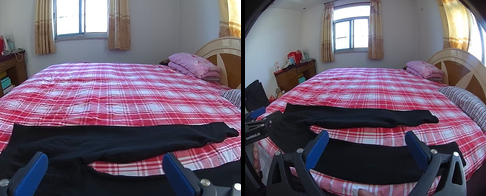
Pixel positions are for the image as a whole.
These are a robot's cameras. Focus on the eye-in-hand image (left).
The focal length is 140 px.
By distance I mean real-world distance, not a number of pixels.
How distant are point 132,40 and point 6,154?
2278 millimetres

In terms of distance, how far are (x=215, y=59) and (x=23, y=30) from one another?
2.978 meters

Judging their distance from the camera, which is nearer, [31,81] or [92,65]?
[31,81]

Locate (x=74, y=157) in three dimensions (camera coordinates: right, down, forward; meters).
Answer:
(-0.109, 0.139, 0.293)

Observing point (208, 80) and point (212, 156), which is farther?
point (208, 80)

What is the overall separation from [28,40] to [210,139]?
2.755 m

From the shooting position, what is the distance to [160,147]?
35.1cm

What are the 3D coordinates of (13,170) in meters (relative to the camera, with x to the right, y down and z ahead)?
(-0.247, 0.164, 0.215)

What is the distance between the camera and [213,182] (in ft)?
0.792

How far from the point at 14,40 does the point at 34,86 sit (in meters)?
2.138

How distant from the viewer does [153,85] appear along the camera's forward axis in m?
0.868

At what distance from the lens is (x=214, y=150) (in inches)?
13.51

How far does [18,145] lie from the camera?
11.49 inches

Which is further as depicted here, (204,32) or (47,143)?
(204,32)

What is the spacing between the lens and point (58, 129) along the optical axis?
0.391 meters

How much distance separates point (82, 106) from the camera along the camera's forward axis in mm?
563

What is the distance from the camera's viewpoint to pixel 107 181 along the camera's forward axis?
25.6cm
